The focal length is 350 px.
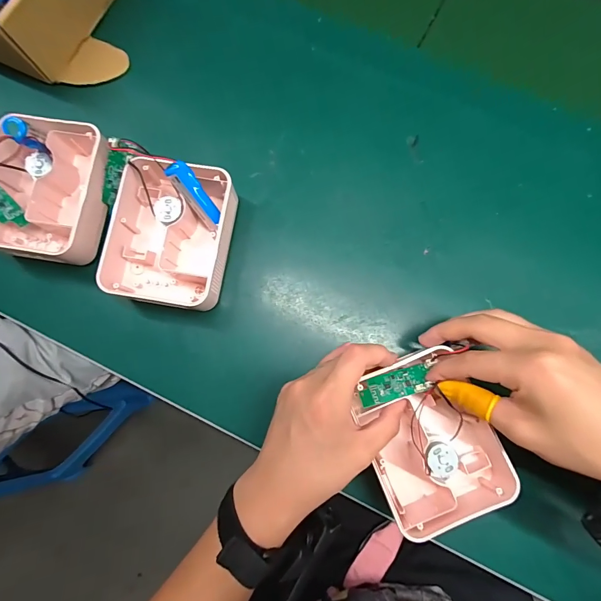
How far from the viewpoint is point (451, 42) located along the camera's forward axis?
0.396 meters

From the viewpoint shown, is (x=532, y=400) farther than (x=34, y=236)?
No

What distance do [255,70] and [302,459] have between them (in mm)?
386

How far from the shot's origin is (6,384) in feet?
1.533

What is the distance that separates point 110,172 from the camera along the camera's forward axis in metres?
0.331

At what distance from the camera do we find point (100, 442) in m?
0.909

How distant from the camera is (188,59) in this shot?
0.387 meters

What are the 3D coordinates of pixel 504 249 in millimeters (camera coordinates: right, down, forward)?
(199, -50, 345)

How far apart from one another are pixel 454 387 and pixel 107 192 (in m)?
0.353

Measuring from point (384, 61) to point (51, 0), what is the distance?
33.5 cm

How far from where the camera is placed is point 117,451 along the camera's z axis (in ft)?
3.145

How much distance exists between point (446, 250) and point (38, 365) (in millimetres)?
537

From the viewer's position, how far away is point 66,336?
331mm

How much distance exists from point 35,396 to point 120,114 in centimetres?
38.8

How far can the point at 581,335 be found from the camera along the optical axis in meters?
0.331

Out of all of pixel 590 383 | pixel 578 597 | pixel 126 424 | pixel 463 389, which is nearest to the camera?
pixel 590 383

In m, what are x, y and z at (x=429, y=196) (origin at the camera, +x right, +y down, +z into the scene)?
(0.129, -0.104, 0.353)

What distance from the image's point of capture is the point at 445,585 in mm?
368

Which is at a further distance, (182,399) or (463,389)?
(182,399)

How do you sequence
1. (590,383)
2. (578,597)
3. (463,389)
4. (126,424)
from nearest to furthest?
(590,383) < (463,389) < (578,597) < (126,424)

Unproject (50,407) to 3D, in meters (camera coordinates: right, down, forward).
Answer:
(-0.369, 0.158, 0.522)

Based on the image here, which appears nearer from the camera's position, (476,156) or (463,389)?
(463,389)

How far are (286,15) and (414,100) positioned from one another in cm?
16.8
